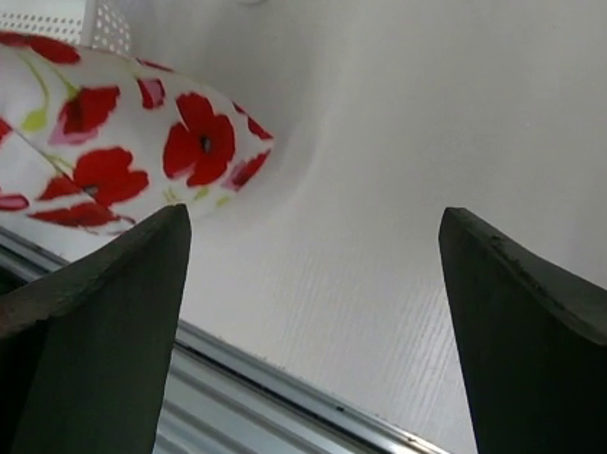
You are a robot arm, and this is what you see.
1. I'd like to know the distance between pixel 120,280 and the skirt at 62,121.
Approximately 0.212 m.
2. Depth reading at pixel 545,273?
It's 0.105 m away.
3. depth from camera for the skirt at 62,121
Roughly 0.288 m from the viewpoint.
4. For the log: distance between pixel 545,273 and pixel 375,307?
Approximately 0.345 m.
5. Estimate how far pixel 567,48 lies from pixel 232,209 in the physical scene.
0.298 m
